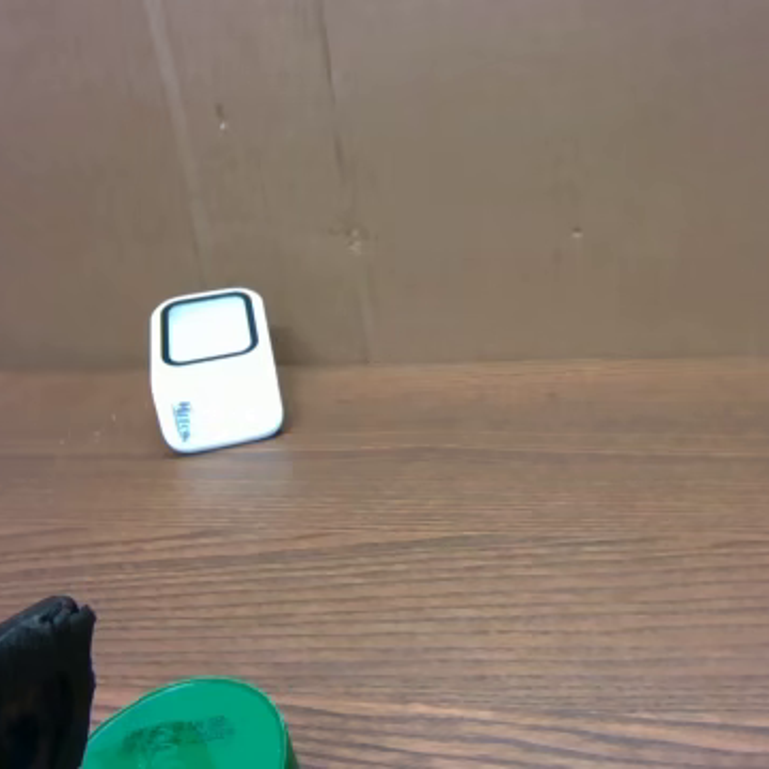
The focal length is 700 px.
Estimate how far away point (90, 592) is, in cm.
38.9
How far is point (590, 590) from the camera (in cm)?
36.3
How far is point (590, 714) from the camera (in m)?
0.296
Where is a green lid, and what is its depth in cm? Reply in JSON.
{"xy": [203, 725], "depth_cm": 20.7}
